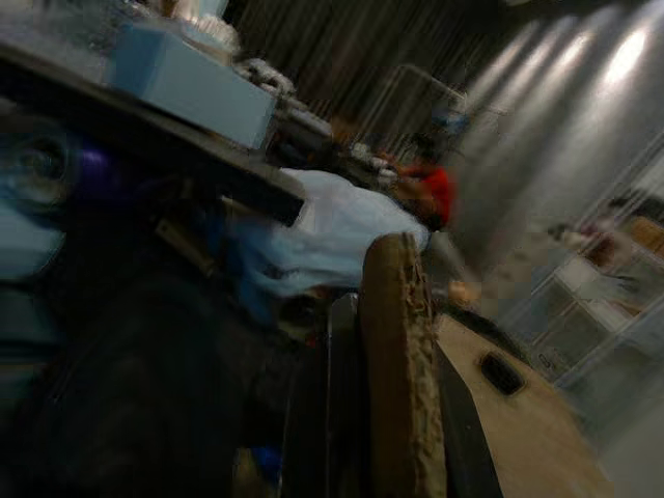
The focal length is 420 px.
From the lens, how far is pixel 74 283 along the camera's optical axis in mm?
259

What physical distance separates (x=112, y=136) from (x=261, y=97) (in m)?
0.142

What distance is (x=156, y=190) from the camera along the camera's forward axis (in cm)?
29.5

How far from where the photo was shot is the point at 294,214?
0.320m

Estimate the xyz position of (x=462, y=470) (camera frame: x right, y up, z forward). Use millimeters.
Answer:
(19, -34, 62)

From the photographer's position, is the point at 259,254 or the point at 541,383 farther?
the point at 541,383

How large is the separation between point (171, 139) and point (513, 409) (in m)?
0.563

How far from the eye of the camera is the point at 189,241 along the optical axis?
311 mm

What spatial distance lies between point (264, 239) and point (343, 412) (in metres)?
0.288

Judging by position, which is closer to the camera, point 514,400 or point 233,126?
point 233,126

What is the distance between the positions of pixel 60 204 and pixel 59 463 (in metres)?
0.172

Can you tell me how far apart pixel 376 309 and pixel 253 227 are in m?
0.281

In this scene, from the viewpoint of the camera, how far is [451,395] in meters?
0.073

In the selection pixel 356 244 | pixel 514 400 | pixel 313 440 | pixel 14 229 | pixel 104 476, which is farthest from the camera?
pixel 514 400

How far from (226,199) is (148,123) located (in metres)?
0.074

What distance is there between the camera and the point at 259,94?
0.374 m

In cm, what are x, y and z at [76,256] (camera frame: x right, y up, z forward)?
(-16.8, -0.8, 27.2)

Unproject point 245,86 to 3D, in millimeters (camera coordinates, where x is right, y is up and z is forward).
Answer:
(-76, 136, 361)

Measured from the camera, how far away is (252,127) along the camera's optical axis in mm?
378

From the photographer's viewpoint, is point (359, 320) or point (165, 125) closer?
point (359, 320)

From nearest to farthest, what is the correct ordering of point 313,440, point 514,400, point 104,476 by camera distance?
point 313,440, point 104,476, point 514,400

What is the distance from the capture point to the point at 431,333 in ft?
0.221

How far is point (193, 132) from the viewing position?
12.41 inches
